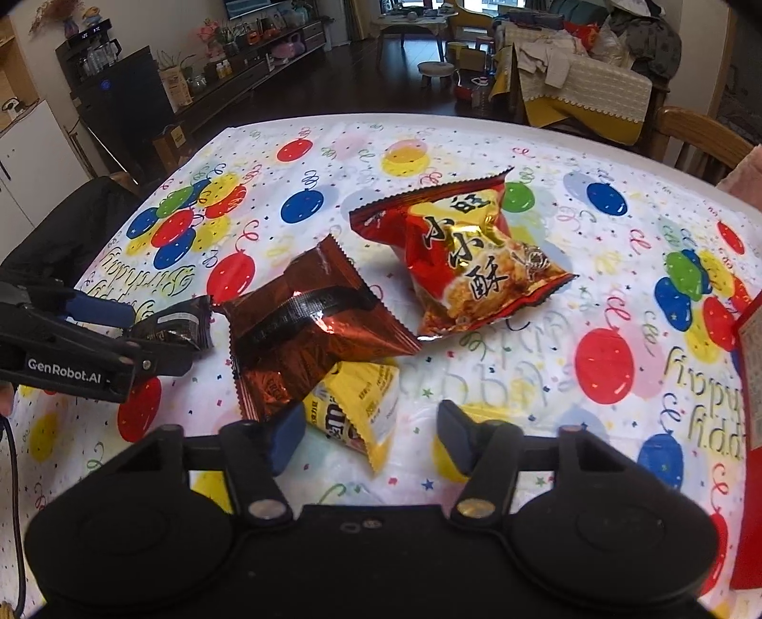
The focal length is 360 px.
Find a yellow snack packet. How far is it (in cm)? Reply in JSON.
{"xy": [353, 404], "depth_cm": 14.2}
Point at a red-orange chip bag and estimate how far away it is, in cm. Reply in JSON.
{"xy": [475, 276], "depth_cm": 16.5}
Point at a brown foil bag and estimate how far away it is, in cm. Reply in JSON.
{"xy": [315, 316], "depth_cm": 16.4}
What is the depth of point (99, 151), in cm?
148.3
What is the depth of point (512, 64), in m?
1.29
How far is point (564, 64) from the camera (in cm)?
110.5
